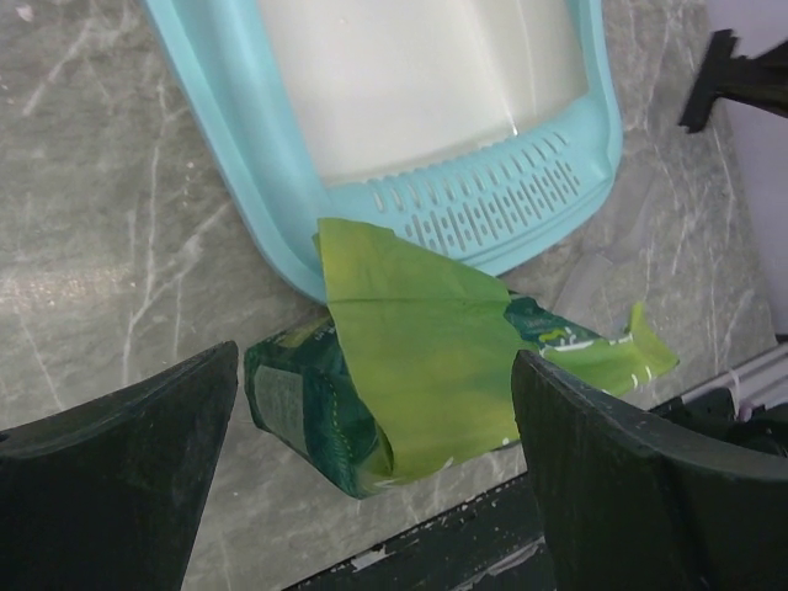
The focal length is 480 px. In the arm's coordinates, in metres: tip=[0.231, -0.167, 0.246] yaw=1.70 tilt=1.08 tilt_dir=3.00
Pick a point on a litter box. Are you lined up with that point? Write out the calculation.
Litter box: pixel (456, 123)
Where the gripper would land if lowered straight down: (248, 357)
Error right in the image ≈ 0.179 m
Error up in the image ≈ 0.221 m
Image right, in the arm's axes = (cos(yaw), sin(yaw)) = (cos(1.70), sin(1.70)) = (-0.129, 0.992)
Image up, in the arm's axes = (-sin(yaw), cos(yaw)) = (-0.992, -0.129)
Move = error right * image right + error up * image up = 0.179 * (-0.129, 0.992) + 0.221 * (-0.992, -0.129) = (-0.242, 0.149) m
Target = tip + move = (0.231, -0.167) + (-0.242, 0.149) = (-0.011, -0.018) m
Length of the move = sqrt((-0.242)^2 + 0.149^2) = 0.284 m
Lined up (within 0.02 m)? 0.284 >= 0.02, so no
